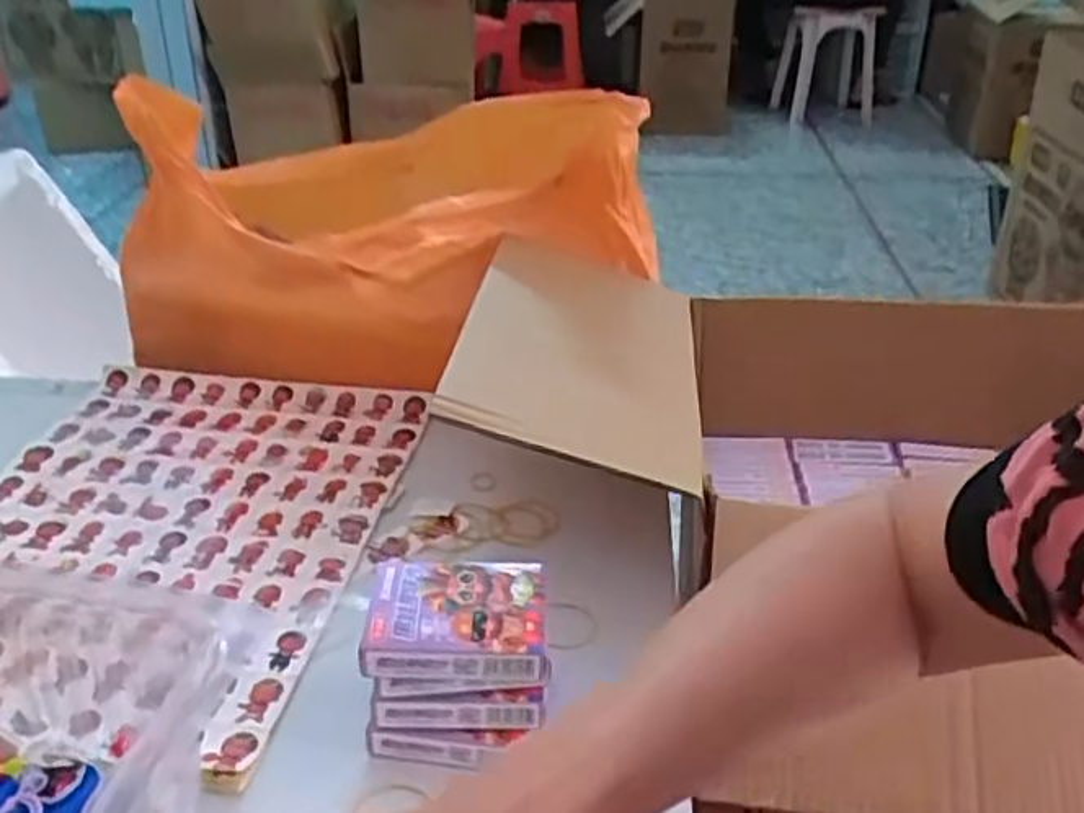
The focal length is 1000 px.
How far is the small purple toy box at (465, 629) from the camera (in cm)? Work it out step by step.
Edge pixels: (365, 621), (545, 624)
Physical size ≈ 9.4 cm
Size in the image = √((545 - 365)² + (624 - 621)²) = 180 px
Depth = focal length · physical size / size in the image = 1000 · 9.4 / 180 = 52.2 cm
